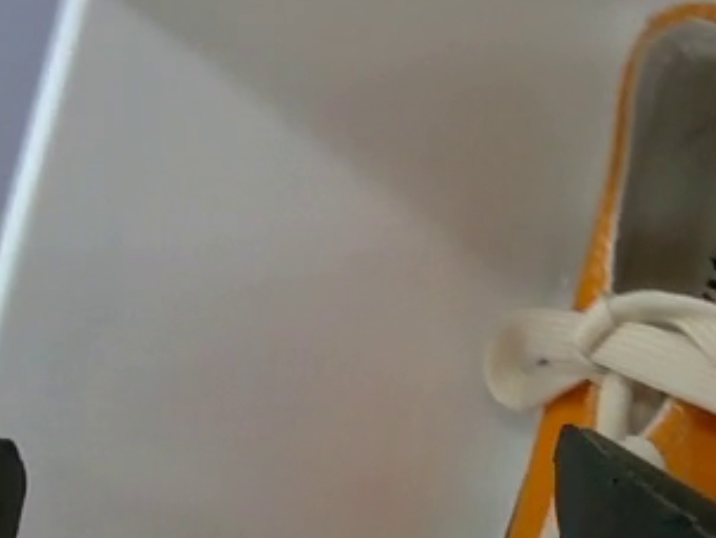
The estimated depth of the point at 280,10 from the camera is 20 centimeters.
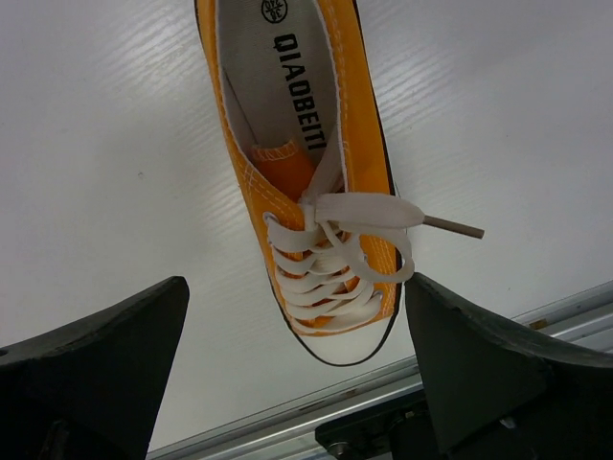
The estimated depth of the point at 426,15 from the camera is 18 centimeters.
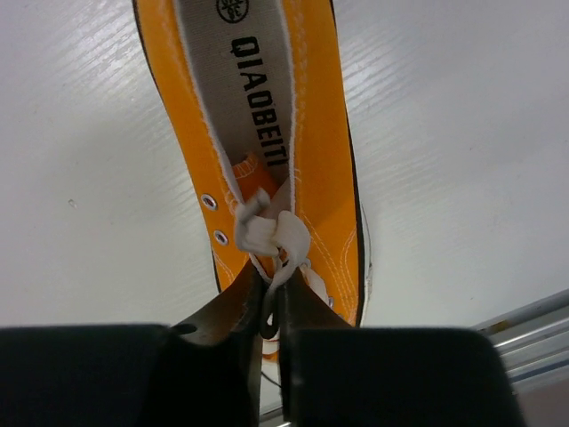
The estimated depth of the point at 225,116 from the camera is 12 centimeters.
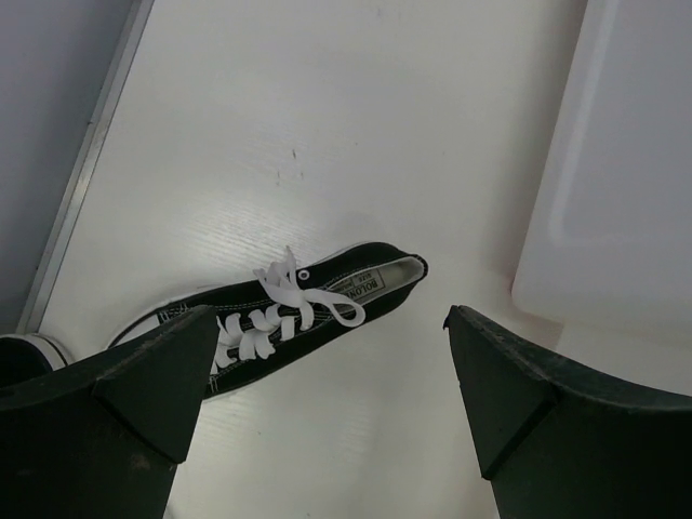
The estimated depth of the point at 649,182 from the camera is 22 centimeters.
